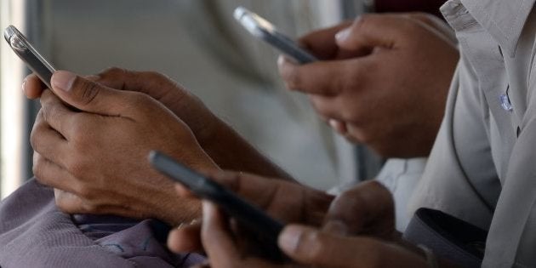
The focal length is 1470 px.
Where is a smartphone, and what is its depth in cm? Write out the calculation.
Pixel: (227, 203)
Edges: (151, 152), (287, 258)
Span in pixels = √((287 − 151)² + (258 − 152)²) = 172 px
Physical span ≈ 12.5 cm
Depth = focal length × physical span ÷ span in pixels = 1470 × 12.5 ÷ 172 = 106.8 cm
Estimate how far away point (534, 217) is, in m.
1.337
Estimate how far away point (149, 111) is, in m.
1.378
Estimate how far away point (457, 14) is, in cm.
150.1
